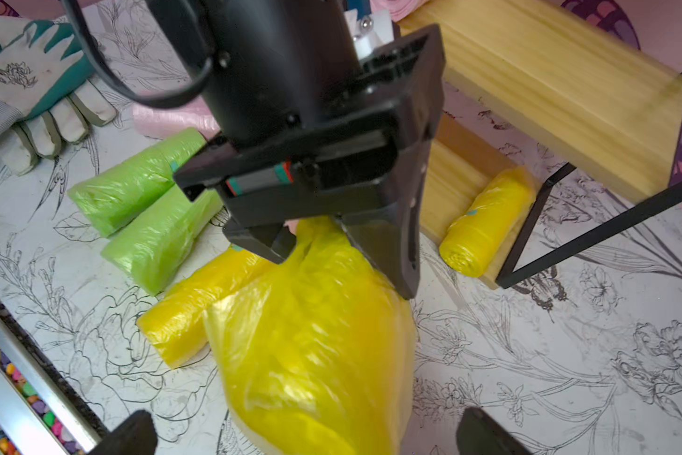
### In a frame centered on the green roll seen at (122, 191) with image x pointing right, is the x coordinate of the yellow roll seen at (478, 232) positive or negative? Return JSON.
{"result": "positive"}

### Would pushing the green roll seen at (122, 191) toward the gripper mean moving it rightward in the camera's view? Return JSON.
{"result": "yes"}

